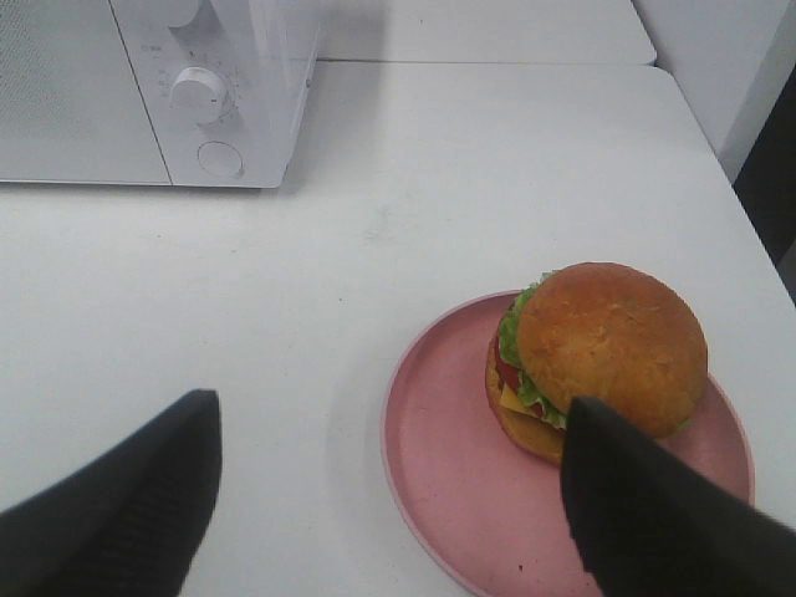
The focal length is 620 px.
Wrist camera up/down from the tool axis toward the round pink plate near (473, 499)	Down
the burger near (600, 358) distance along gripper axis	171 mm
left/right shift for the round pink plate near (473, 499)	46 mm right
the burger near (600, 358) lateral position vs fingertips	104 mm right
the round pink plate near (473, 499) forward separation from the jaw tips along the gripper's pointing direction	184 mm
